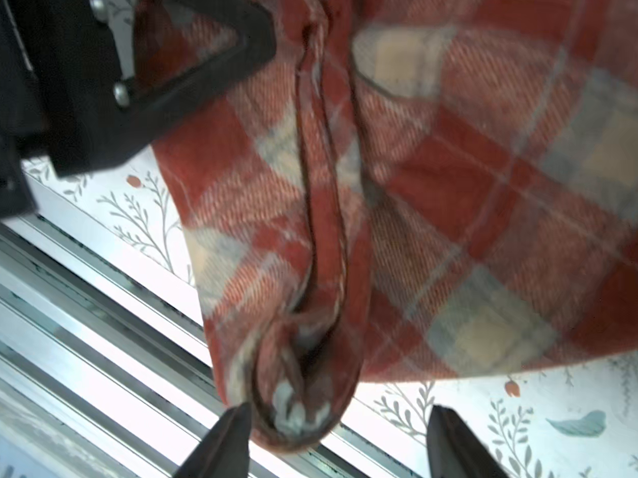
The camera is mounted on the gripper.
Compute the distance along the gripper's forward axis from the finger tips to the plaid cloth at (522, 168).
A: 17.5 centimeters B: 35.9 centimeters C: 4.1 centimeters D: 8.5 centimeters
D
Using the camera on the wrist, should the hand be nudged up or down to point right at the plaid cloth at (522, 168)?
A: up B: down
A
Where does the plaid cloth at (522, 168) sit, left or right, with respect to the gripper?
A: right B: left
A
